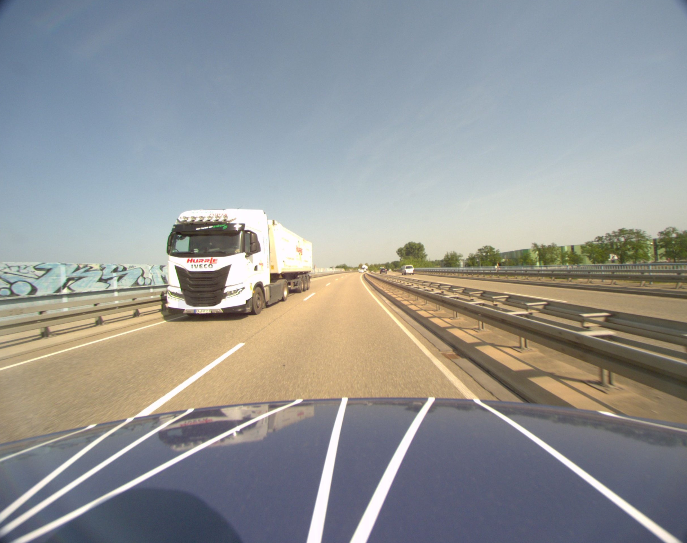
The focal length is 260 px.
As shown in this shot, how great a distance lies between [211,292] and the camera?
8.06 m

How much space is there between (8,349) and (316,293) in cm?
1345

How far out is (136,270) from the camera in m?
12.5

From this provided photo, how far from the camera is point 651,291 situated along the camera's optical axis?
37.2 ft

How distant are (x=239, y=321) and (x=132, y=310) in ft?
11.5

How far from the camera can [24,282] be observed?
8.18 m

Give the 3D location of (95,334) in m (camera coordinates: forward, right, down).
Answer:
(7.12, -6.85, 1.73)

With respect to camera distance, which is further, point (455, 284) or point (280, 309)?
point (455, 284)

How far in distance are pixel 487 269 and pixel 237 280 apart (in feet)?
83.7

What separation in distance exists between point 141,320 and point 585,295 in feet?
63.9

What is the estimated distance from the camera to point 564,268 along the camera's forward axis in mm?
17500

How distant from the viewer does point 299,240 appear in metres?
16.5

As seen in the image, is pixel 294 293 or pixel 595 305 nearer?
pixel 595 305

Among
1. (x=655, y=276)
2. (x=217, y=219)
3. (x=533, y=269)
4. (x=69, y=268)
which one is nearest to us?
(x=217, y=219)

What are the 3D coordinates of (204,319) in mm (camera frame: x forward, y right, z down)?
(9357, -5081, 1747)

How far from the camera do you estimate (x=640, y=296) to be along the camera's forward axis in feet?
37.3

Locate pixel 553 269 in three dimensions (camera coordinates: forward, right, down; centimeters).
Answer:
(1732, 1422, -11)

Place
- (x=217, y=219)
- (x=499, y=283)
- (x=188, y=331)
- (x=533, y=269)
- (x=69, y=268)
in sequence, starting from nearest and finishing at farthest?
(x=188, y=331) < (x=217, y=219) < (x=69, y=268) < (x=533, y=269) < (x=499, y=283)

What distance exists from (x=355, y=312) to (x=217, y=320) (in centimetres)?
493

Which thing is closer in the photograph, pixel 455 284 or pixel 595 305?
pixel 595 305

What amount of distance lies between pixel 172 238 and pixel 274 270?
4.54 meters

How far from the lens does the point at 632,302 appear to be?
33.5 feet

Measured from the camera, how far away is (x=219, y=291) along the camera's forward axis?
795cm
